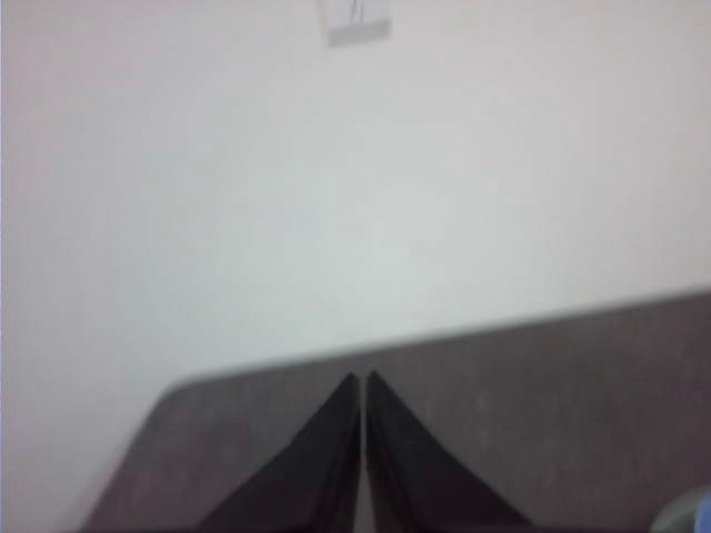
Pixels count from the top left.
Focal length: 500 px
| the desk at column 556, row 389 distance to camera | 0.62 meters |
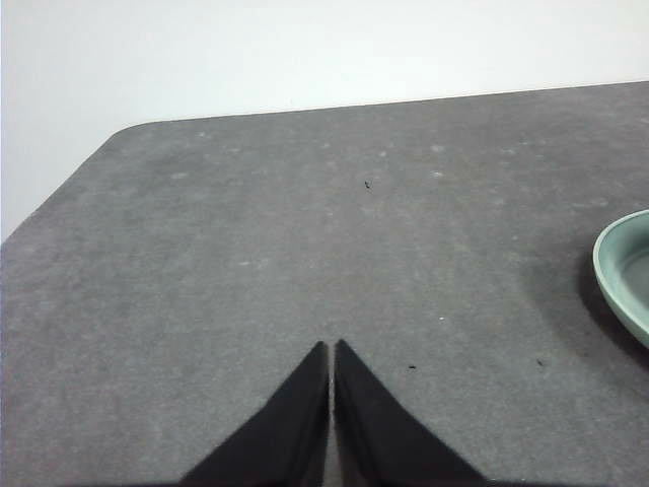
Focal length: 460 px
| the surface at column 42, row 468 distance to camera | 0.23 meters |
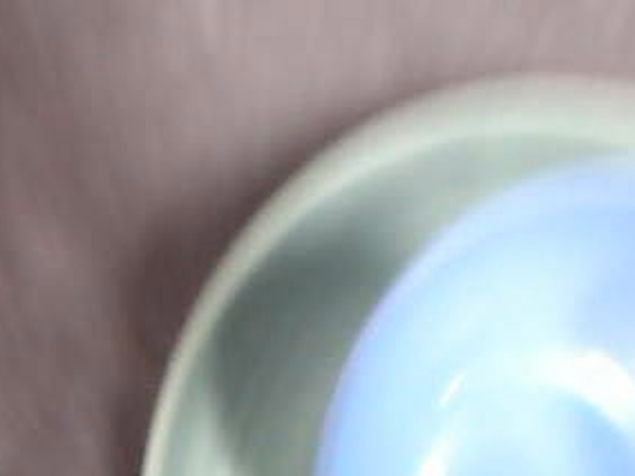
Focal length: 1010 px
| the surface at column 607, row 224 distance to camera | 0.22 meters |
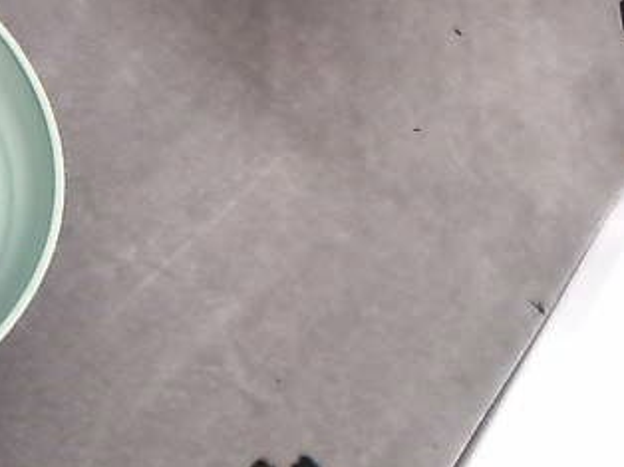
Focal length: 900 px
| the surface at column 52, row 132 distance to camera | 0.33 meters |
